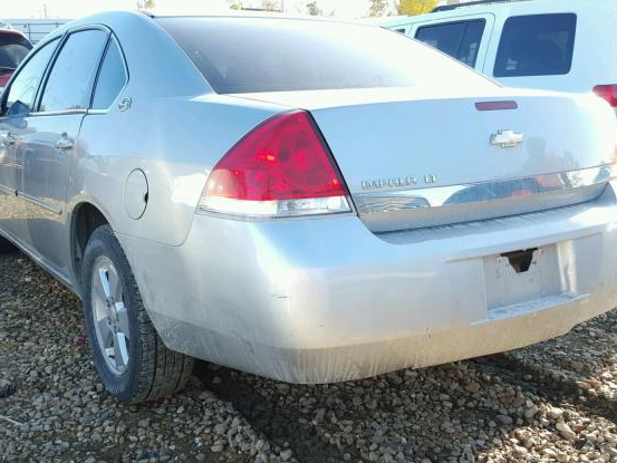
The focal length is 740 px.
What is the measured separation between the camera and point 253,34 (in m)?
3.08

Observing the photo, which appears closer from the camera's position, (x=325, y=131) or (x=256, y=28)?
(x=325, y=131)

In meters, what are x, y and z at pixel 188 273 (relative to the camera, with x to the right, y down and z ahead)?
(-0.38, 0.14, 2.35)

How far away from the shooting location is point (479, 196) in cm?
239

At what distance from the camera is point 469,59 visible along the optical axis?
6318mm

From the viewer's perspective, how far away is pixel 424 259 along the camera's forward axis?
7.21ft

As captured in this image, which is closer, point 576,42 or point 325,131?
point 325,131

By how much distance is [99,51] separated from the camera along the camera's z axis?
3.32 meters

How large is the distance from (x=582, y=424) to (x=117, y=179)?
1.96 m

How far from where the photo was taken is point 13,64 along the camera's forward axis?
898 centimetres

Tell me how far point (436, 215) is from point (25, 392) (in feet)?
6.39

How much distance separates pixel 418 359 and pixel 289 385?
941 mm

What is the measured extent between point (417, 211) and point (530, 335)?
0.63 m

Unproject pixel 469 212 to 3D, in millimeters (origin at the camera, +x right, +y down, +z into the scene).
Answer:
(524, -62, 2401)

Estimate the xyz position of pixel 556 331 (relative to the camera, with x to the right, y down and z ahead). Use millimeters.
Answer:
(879, 356, 2615)

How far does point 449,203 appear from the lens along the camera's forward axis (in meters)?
2.34

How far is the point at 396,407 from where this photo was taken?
2920 mm

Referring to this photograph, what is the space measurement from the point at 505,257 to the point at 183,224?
1041 mm

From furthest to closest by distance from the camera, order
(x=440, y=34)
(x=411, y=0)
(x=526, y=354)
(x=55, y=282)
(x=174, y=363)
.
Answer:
(x=411, y=0) > (x=440, y=34) > (x=55, y=282) > (x=526, y=354) > (x=174, y=363)

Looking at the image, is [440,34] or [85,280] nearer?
[85,280]

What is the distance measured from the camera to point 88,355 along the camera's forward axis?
351cm

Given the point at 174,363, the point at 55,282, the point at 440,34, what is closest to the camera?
the point at 174,363

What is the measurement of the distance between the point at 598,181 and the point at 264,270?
1.38m
